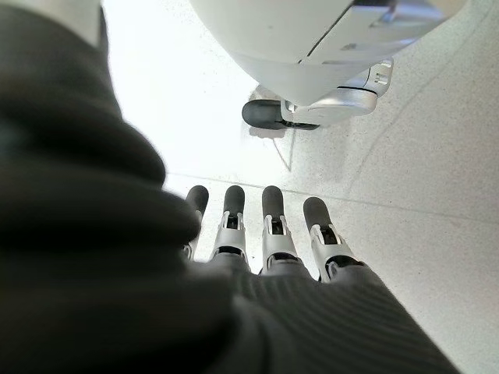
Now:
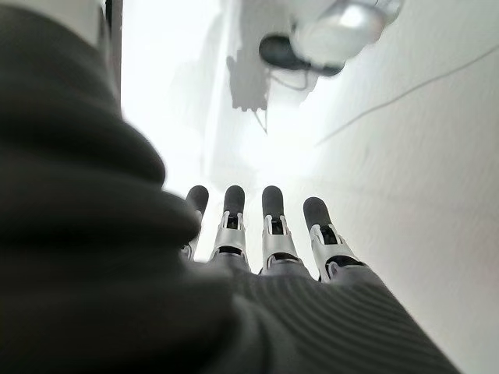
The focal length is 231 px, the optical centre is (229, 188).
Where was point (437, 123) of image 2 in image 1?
[318, 134]
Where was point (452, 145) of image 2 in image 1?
[336, 153]
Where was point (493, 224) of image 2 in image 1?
[395, 230]
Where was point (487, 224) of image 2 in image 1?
[388, 230]
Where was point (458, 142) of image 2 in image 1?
[342, 150]
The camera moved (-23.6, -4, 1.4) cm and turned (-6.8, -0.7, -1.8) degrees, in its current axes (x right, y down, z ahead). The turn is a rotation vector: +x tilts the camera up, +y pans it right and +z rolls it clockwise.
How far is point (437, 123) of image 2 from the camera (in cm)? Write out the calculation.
In image 1: (318, 134)
Lens distortion: small
With the camera's turn undone = (318, 134) rotated by (6.8, 0.7, 1.8) degrees = (327, 107)
Shift in x = 327 - 437 = -110 px
Pixels from centre = 327 - 229 = 98 px
Depth = (focal length · move right - pixels from centre · move ahead) / shift = (231 · (-23.6) - 98 · 1.4) / (-110) = (-5451.6 - 137.2) / (-110) = -5588.8 / (-110) = 50.8 cm
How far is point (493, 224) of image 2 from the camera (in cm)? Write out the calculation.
In image 1: (395, 230)
Lens distortion: too large to triangulate
Depth by eye ≈ 53.3 cm
